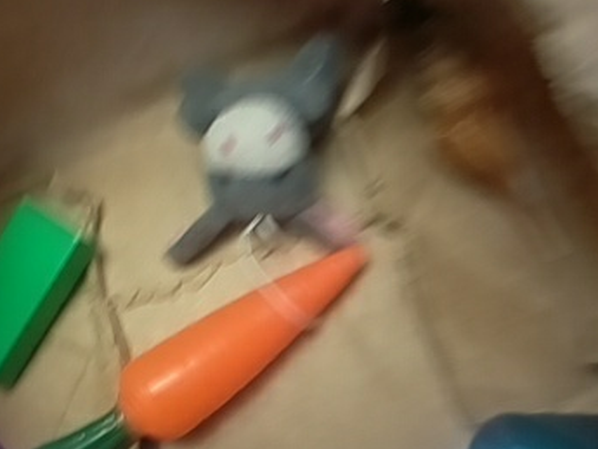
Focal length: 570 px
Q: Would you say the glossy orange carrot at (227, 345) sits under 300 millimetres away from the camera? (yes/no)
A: Yes.
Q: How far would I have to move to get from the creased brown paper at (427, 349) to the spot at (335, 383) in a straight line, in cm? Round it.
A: 4 centimetres.
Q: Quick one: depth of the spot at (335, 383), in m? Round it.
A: 0.20 metres.
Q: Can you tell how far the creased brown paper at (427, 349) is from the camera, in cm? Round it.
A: 21 centimetres.
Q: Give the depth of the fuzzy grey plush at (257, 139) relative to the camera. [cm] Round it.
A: 19 centimetres.
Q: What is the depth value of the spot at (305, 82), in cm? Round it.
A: 21 centimetres.
